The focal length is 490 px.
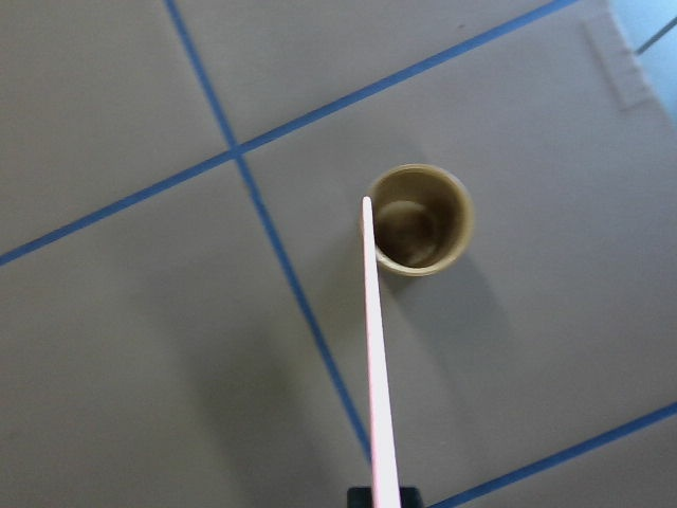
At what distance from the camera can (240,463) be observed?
47.7cm

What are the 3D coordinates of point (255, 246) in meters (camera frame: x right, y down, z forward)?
(-0.084, -0.006, 0.486)

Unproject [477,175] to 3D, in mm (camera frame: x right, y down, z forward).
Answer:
(134, -75, 475)

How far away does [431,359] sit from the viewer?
47.0 centimetres

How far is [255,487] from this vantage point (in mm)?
475

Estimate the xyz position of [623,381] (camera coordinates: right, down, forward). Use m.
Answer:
(0.266, 0.121, 0.457)

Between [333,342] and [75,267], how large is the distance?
0.893 feet

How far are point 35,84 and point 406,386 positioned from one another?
0.487 meters

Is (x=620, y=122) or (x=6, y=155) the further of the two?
(x=6, y=155)

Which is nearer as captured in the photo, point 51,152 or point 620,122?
point 620,122

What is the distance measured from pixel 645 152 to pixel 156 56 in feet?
1.612

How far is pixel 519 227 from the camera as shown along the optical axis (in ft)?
1.542

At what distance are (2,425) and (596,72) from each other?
2.250 feet

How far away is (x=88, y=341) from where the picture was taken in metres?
0.492

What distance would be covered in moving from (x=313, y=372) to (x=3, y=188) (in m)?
0.370

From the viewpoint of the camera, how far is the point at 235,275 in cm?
48.6

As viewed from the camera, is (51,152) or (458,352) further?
(51,152)

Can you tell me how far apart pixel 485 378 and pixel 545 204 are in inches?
6.92

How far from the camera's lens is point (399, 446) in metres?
0.468

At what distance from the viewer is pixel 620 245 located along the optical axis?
46.3 cm

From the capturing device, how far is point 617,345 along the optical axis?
459 mm
